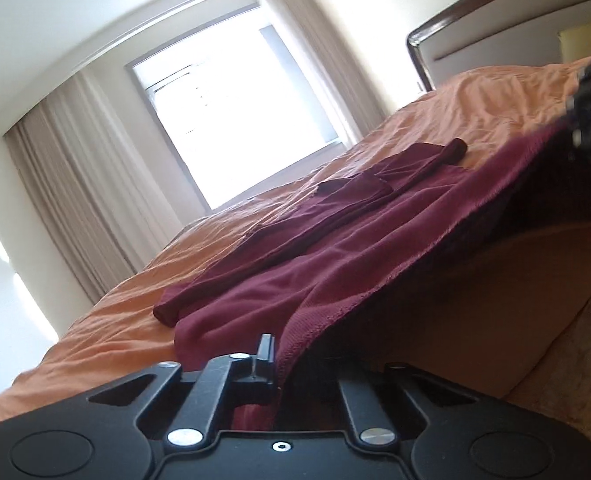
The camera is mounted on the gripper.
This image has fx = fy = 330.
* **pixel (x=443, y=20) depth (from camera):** 1.43 m
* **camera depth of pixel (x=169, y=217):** 2.68 m
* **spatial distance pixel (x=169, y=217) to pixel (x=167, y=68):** 1.72 m
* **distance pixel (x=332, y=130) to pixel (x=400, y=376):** 3.55 m
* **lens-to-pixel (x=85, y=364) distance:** 0.29 m
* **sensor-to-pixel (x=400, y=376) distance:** 0.08 m
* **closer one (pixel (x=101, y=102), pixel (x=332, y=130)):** Pixel (x=101, y=102)
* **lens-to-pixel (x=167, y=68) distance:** 3.01 m
